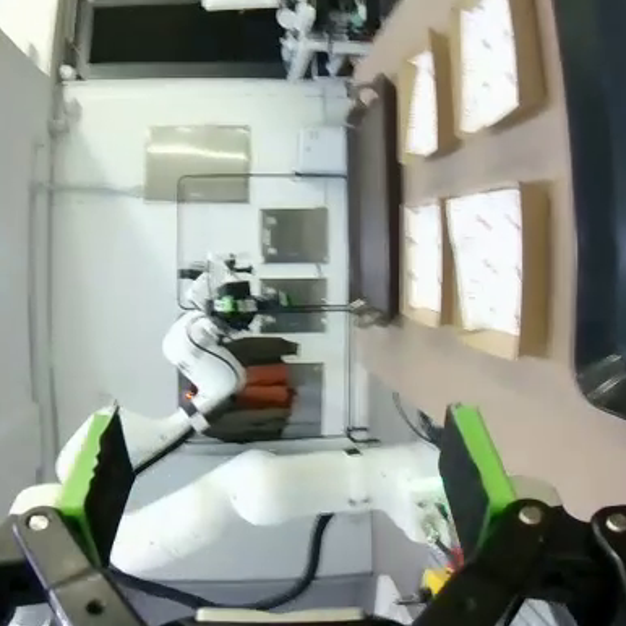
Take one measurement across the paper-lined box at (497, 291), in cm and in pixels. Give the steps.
Real size ≈ 14.6 cm
Endpoints: (497, 188), (497, 354)
Apparent size = 354 − 188 = 166 px
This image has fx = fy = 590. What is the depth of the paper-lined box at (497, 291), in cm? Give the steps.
Depth = focal length × real size ÷ apparent size = 590 × 14.6 ÷ 166 = 51.9 cm
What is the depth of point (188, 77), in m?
4.61
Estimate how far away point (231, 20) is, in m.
4.71
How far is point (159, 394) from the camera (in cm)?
435.9
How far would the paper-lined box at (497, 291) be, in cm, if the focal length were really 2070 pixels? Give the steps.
Depth = focal length × real size ÷ apparent size = 2070 × 14.6 ÷ 166 = 182.1 cm
